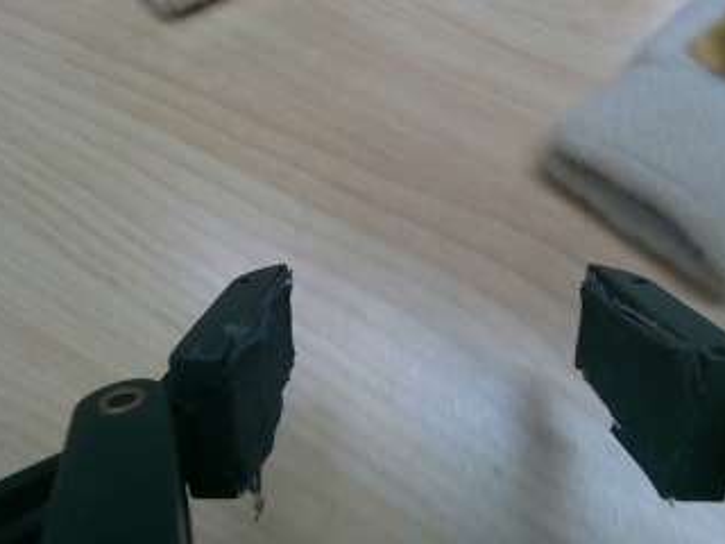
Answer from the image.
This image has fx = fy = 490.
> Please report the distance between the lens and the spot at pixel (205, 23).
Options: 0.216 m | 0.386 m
0.216 m
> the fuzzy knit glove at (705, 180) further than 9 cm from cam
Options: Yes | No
Yes
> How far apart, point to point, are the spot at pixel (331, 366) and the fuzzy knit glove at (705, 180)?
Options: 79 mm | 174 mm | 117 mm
117 mm
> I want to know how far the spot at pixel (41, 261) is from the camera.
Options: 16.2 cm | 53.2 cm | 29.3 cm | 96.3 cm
16.2 cm
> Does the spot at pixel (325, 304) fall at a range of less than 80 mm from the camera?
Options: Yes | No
No
